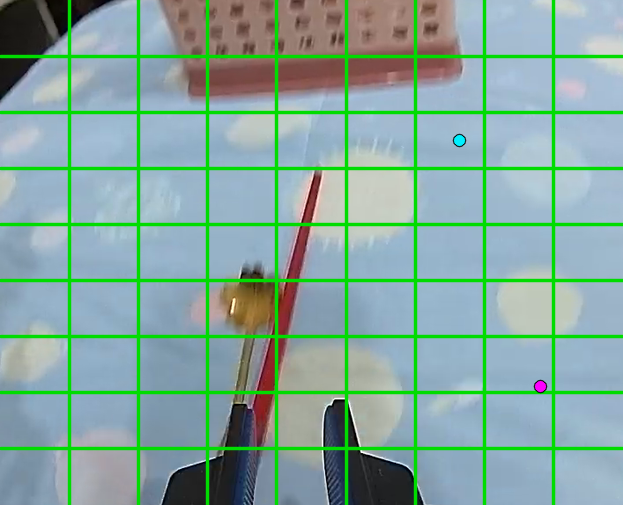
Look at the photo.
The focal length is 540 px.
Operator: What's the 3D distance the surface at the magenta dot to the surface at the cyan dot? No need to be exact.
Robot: approx. 146 millimeters
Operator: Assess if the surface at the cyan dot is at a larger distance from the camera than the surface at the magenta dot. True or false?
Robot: true
